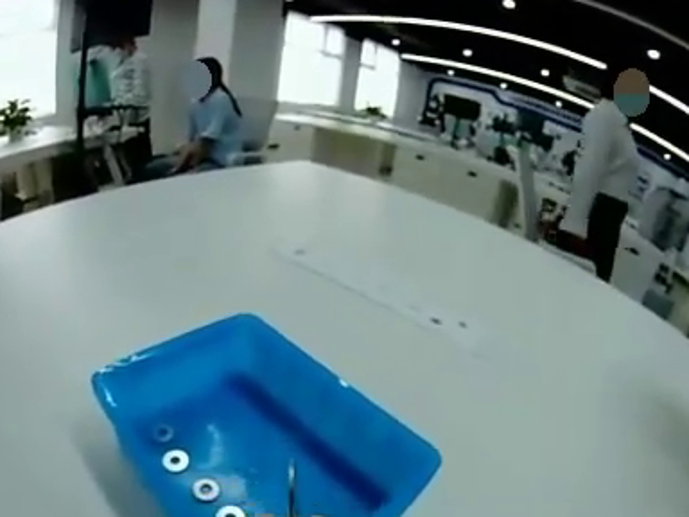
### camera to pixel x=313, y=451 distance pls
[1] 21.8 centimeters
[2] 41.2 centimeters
[1]

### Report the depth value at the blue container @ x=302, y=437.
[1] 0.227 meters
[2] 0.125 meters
[1]

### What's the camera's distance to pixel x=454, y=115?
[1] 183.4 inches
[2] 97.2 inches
[1]

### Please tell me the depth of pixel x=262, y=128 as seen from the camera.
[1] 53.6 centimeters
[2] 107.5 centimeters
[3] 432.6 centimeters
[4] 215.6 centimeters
[4]

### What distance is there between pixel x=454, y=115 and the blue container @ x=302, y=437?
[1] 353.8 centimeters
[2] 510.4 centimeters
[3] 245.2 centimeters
[2]

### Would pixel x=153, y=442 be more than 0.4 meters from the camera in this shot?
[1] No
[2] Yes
[1]

